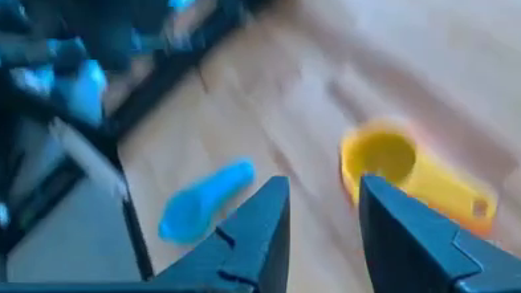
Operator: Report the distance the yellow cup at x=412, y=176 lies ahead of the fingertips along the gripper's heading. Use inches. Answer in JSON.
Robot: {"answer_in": 8.9}
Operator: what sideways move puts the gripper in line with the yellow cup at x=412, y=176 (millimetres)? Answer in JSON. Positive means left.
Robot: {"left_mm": -94}
